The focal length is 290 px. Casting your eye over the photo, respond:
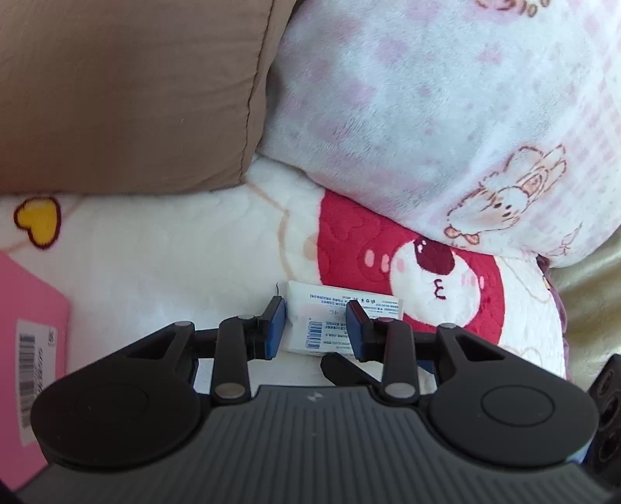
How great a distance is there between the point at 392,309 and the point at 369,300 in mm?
17

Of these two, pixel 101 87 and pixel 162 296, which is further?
pixel 162 296

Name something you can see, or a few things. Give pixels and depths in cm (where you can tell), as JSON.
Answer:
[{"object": "pink box", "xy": [27, 310]}, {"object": "pink rabbit-print pillow", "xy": [446, 109], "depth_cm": 13.4}, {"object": "brown pillow", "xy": [128, 89], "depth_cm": 8.5}]

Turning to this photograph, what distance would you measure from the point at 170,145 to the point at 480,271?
283mm

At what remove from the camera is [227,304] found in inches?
5.92

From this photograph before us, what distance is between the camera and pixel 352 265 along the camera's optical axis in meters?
0.193

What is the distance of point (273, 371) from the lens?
142 millimetres

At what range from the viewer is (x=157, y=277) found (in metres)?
0.139

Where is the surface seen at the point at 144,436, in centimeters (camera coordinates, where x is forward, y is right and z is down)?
(4.0, -3.3, 3.9)

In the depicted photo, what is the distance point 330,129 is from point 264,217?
0.067 m

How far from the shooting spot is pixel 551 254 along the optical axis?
1.023 ft

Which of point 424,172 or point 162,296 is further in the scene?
point 424,172

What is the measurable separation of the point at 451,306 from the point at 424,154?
0.440ft

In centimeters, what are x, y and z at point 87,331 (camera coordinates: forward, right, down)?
(11.0, -11.6, 4.7)

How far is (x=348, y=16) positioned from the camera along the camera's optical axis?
106mm

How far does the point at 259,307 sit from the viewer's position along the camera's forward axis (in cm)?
15.7

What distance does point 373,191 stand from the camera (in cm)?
19.3

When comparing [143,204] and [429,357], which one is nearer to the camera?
[429,357]
